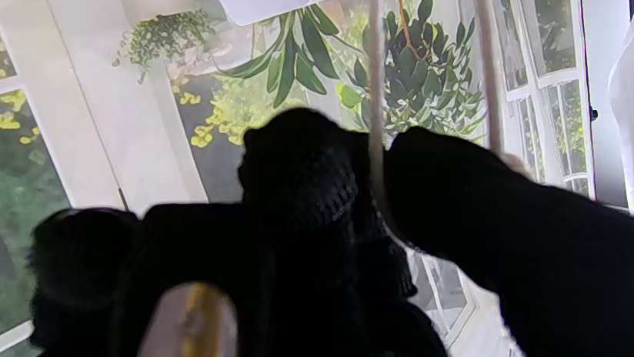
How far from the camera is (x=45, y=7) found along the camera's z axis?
0.35 metres

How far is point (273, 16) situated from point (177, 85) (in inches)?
6.08

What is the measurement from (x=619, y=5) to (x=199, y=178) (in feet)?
3.67

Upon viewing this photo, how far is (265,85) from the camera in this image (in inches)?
20.26

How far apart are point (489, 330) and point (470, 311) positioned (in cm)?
4.6

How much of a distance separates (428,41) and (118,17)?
0.50 metres

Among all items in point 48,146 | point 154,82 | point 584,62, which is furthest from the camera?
point 584,62

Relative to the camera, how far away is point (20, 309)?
0.36 m

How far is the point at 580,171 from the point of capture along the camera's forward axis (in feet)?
3.58

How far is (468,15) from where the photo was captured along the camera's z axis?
783 mm

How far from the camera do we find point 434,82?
2.389 ft

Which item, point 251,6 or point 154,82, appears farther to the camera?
point 251,6

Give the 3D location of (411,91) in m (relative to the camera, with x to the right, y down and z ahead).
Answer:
(0.148, -0.141, 0.690)

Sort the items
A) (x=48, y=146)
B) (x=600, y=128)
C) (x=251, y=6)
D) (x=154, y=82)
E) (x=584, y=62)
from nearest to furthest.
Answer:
(x=48, y=146) < (x=154, y=82) < (x=251, y=6) < (x=584, y=62) < (x=600, y=128)

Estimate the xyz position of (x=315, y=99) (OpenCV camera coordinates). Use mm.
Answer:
(-4, -108, 568)

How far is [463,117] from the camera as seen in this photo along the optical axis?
0.79 meters

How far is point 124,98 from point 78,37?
0.07m

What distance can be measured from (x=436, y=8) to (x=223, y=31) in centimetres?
41.6

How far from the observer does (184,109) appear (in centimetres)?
44.9

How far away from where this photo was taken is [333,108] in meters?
0.59

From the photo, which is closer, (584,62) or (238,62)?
(238,62)

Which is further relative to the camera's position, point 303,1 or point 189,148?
point 303,1

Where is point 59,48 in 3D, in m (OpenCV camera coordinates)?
(-0.241, -0.122, 0.361)
